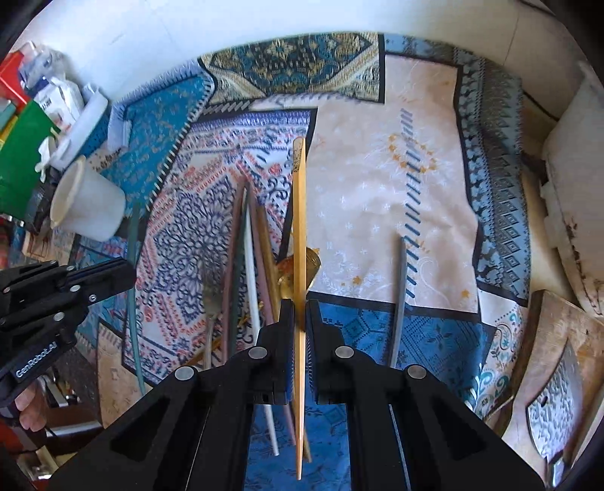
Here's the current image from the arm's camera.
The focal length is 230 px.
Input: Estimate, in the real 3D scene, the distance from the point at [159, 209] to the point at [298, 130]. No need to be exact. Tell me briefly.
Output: Around 7 inches.
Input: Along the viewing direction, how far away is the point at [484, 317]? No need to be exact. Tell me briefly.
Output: Looks like 6 inches.
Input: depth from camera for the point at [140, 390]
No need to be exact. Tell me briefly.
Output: The point at [140, 390] sits about 7 inches away.
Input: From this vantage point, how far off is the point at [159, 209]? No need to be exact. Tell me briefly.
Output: The camera is 9 inches from the point at [159, 209].
